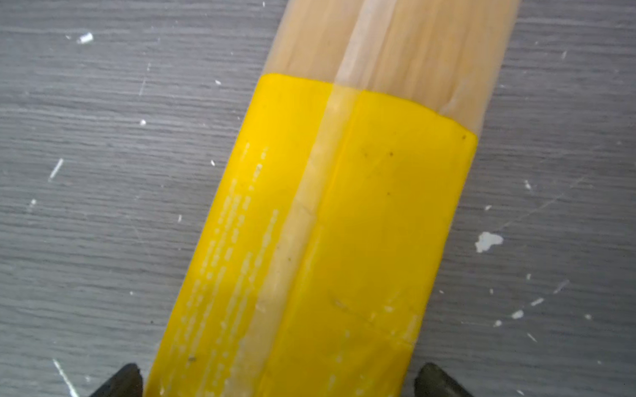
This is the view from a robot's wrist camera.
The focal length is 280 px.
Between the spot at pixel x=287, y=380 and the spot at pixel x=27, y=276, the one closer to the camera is the spot at pixel x=287, y=380.
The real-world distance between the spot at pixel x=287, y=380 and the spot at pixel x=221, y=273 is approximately 3.7 cm.
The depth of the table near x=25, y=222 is 10.7 cm.
